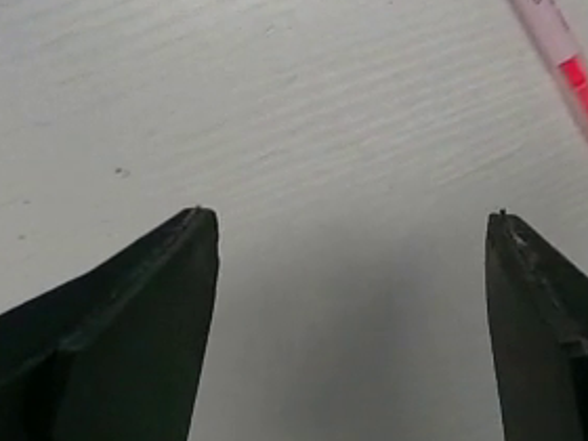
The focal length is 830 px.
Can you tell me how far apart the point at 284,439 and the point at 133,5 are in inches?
5.42

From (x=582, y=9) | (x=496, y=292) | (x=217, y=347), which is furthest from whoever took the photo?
(x=217, y=347)

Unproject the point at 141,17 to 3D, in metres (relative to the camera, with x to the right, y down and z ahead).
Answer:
(-0.043, -0.058, 0.236)

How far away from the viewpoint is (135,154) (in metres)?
0.245

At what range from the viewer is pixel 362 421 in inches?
10.17

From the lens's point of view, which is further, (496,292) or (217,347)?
(217,347)

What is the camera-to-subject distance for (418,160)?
24.0 cm

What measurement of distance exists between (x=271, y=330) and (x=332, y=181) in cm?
4.9

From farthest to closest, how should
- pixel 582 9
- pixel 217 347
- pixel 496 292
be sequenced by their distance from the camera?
pixel 217 347 → pixel 582 9 → pixel 496 292

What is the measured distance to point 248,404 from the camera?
259 mm

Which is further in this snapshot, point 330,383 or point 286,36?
point 330,383

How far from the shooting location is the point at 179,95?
241mm

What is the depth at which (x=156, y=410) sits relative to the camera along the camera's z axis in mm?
116

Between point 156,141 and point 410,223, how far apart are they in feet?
0.256

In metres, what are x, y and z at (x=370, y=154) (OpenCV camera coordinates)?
(0.023, -0.020, 0.241)

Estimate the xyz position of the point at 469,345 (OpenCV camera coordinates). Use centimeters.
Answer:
(5.4, 3.8, 25.1)

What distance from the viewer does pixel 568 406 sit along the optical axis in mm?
80

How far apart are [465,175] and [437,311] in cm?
4.2

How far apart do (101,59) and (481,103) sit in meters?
0.111

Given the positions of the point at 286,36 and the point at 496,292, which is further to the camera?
the point at 286,36

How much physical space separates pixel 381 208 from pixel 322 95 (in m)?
0.038

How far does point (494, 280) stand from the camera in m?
0.130

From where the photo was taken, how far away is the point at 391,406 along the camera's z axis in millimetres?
257
